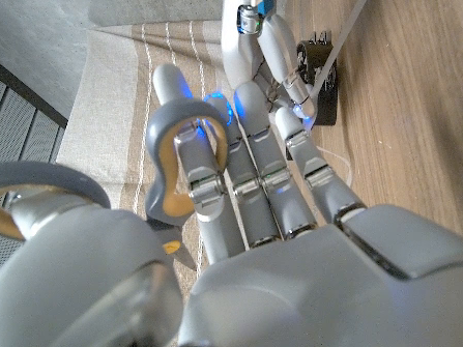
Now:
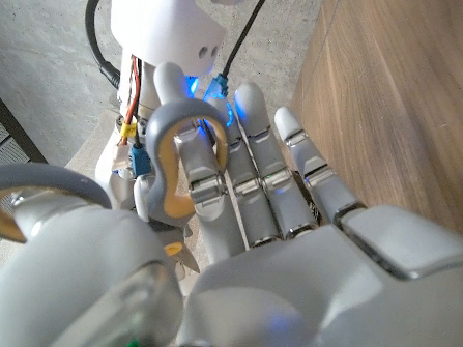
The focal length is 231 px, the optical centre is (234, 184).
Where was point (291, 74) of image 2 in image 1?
out of view
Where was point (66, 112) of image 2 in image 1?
[50, 45]
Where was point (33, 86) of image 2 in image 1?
[5, 22]
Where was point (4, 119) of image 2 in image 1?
out of view
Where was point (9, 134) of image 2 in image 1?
[6, 85]
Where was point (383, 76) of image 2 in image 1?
out of view
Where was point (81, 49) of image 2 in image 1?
out of view
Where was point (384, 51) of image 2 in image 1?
out of view
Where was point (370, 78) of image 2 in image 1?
out of view
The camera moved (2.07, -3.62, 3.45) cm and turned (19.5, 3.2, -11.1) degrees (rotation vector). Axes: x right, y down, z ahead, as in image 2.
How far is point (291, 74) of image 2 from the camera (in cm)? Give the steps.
In image 1: out of view, so can't triangulate
Estimated depth ≈ 90.4 cm
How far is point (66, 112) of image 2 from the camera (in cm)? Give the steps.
In image 1: (50, 45)
Lens distortion: small, but non-square pixels can throw off triangulation
Estimated depth ≈ 126.0 cm
